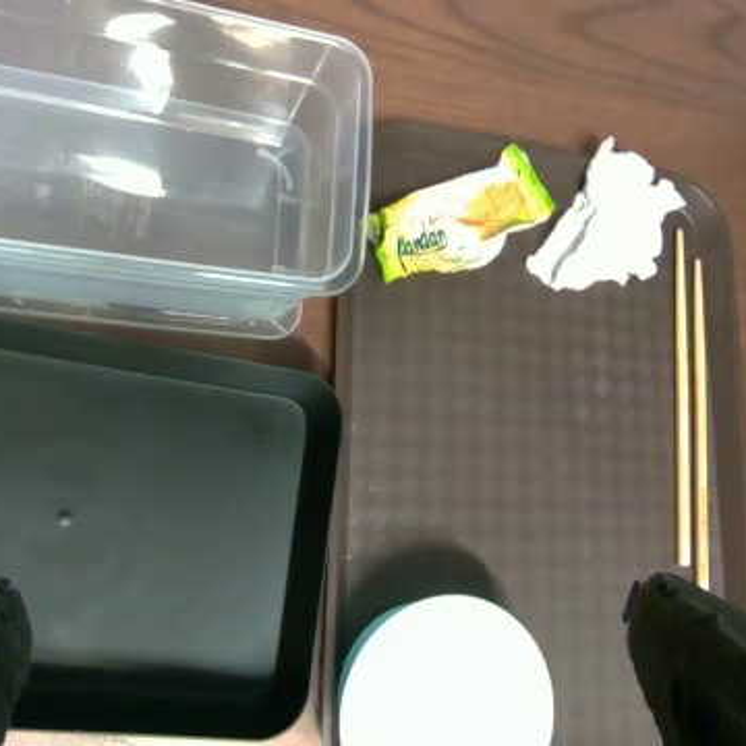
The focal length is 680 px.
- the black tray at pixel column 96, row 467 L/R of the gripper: left
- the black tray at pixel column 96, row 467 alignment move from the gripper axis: left 0.123 meters; down 0.132 meters
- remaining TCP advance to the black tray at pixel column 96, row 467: 0.232 meters
